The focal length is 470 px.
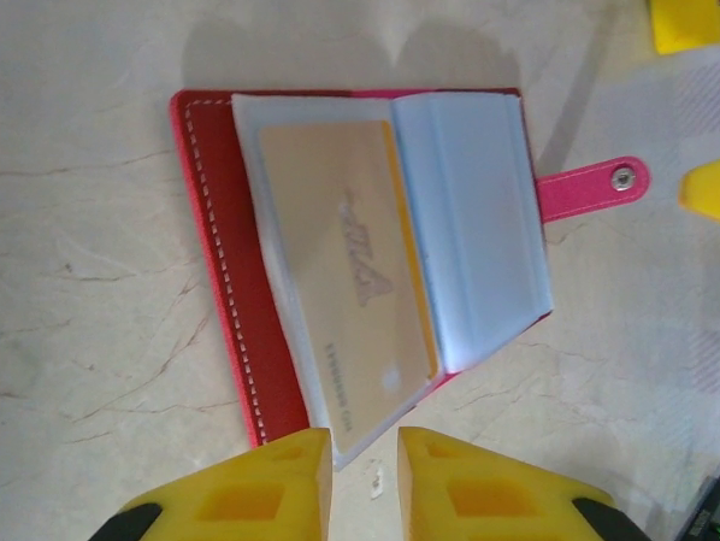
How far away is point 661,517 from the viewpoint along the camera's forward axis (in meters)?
0.342

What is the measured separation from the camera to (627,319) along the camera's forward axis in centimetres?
30.5

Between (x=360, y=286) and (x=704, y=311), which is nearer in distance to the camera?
(x=360, y=286)

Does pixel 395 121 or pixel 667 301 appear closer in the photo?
pixel 395 121

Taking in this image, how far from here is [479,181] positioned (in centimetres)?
17.5

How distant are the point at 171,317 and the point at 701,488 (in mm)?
499

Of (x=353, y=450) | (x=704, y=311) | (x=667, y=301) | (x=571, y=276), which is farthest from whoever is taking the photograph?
(x=704, y=311)

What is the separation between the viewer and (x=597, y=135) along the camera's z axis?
280mm

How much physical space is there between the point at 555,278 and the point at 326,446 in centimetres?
19.1

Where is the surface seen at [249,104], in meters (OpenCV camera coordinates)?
(-0.027, -0.040, 0.115)

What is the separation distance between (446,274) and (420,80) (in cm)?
7.2

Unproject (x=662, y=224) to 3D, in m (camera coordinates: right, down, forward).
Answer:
(0.232, -0.035, 0.359)

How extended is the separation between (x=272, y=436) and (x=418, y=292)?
6.4cm

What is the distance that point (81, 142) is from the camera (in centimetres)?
9.9

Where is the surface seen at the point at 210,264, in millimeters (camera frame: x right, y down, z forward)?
(-36, -1, 112)

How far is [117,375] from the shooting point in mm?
102

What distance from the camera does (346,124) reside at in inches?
5.33

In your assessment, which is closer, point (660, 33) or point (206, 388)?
point (206, 388)

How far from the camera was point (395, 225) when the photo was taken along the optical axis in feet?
0.483

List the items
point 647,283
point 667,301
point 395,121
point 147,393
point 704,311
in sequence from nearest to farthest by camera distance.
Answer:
1. point 147,393
2. point 395,121
3. point 647,283
4. point 667,301
5. point 704,311

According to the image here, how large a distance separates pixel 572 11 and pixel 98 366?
0.288 metres

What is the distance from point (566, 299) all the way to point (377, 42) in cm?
16.3

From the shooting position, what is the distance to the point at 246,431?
122mm
